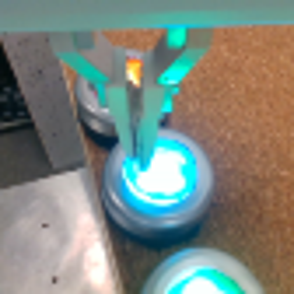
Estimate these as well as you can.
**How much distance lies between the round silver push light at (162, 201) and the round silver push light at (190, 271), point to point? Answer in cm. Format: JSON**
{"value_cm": 4.1}

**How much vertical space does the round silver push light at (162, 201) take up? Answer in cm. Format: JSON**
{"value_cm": 4.3}

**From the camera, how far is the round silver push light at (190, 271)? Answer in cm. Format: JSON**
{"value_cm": 18.9}

